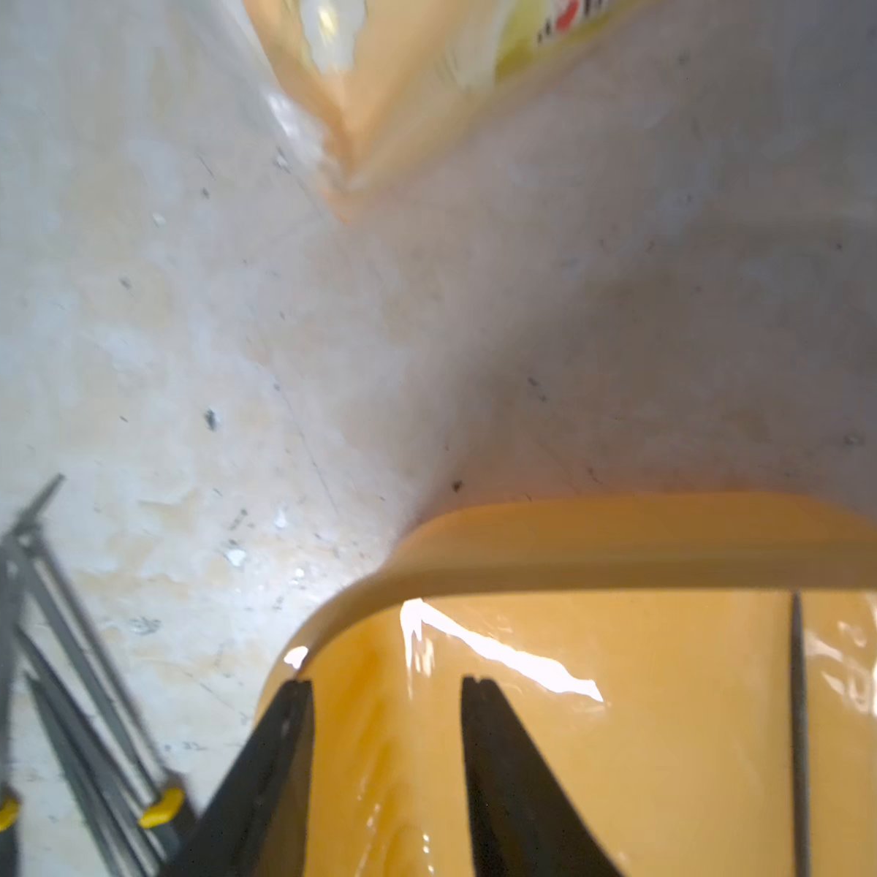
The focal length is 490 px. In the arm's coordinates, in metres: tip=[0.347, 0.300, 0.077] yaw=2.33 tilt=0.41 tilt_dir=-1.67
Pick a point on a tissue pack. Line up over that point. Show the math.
Tissue pack: at (408, 82)
Spot straight below the gripper: (429, 564)
Gap right in the picture ≈ 0.000 m
Gap up in the picture ≈ 0.115 m
Picture right, in the arm's axes = (cos(yaw), sin(yaw)) = (cos(2.33), sin(2.33)) = (-0.688, 0.725)
Picture up, in the arm's axes = (-sin(yaw), cos(yaw)) = (-0.725, -0.688)
Move = gap right × picture right + gap up × picture up = 0.000 × (-0.688, 0.725) + 0.115 × (-0.725, -0.688) = (-0.083, -0.079) m
New position = tip + move = (0.347, 0.300) + (-0.083, -0.079) = (0.264, 0.221) m
Length of the move = √((-0.083)² + (-0.079)²) = 0.115 m
Lined up to begin with (within 0.02 m)? 0.115 ≥ 0.02, so no
